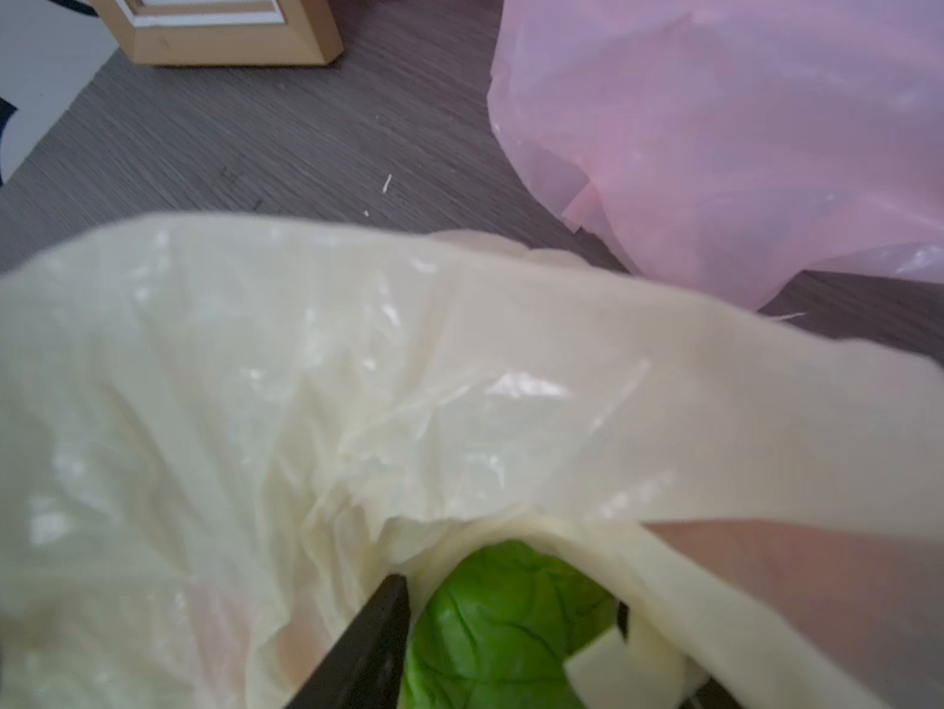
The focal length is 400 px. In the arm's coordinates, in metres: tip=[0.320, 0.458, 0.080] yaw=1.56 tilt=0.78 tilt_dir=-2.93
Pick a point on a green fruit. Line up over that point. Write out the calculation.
Green fruit: at (495, 655)
Spot straight below the gripper: (528, 592)
Error right in the picture ≈ -0.006 m
Error up in the picture ≈ -0.009 m
Picture right, in the arm's axes = (cos(yaw), sin(yaw)) = (cos(1.56), sin(1.56)) = (0.011, 1.000)
Picture up, in the arm's axes = (-sin(yaw), cos(yaw)) = (-1.000, 0.011)
Move = error right × picture right + error up × picture up = -0.006 × (0.011, 1.000) + (-0.009) × (-1.000, 0.011) = (0.009, -0.006) m
New position = tip + move = (0.320, 0.458) + (0.009, -0.006) = (0.329, 0.452) m
Distance to move = √(0.009² + (-0.006)²) = 0.011 m
Already lined up (within 0.02 m)? 0.011 < 0.02, so yes
